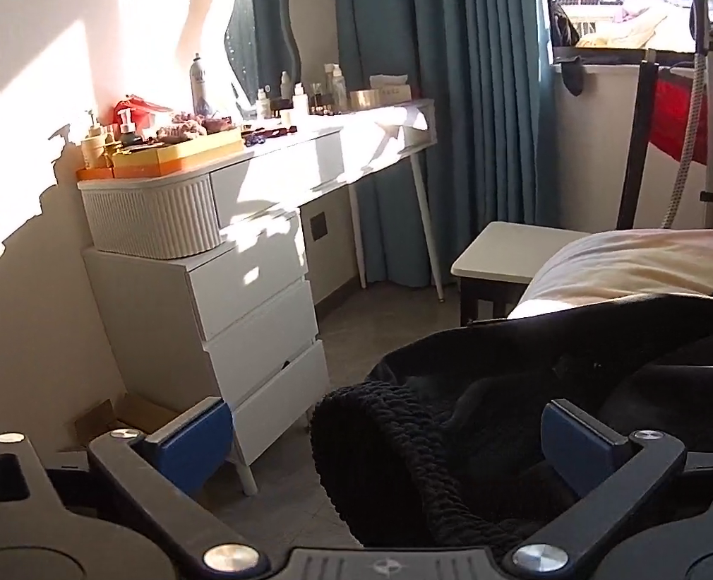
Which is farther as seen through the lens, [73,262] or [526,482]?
[73,262]

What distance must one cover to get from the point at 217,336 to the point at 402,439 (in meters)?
0.818

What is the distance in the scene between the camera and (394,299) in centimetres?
205.1

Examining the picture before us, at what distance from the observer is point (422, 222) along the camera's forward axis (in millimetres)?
1925

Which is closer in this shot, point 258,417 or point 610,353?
point 610,353

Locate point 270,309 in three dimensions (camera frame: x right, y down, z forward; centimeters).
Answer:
(-19.3, 4.5, 117.5)

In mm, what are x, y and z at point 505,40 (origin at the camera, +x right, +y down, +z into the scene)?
(500, -849, 1597)

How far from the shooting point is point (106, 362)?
1.265 meters

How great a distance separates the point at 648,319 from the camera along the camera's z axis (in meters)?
0.363

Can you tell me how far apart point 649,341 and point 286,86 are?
1490 millimetres

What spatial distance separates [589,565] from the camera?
5.9cm

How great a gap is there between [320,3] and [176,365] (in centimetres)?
140.5

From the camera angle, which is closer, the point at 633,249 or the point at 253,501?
the point at 633,249

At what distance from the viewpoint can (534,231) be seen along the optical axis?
1394mm

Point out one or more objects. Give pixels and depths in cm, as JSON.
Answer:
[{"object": "dresser", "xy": [242, 296], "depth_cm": 109.9}]

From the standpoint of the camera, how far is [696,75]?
970 mm

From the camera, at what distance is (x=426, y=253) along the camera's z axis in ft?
6.642

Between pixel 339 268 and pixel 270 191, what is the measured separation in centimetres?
98.4
